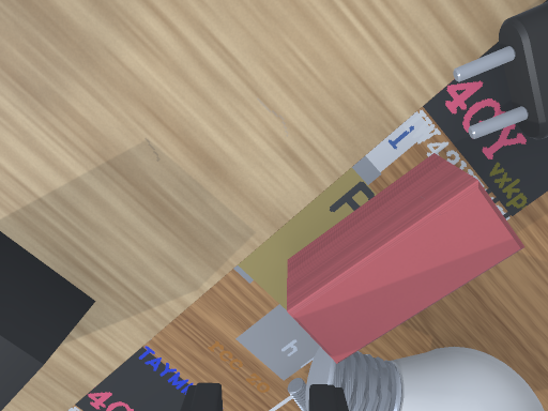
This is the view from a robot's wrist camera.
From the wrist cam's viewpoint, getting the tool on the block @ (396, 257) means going up.
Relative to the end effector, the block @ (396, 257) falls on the right.
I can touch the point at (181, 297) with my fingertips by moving 36 mm to the left, 3 mm up and 50 mm forward.
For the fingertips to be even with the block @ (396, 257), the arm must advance 12 mm.
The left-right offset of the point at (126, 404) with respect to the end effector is 66 mm to the left.
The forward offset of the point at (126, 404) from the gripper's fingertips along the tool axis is 50 mm.
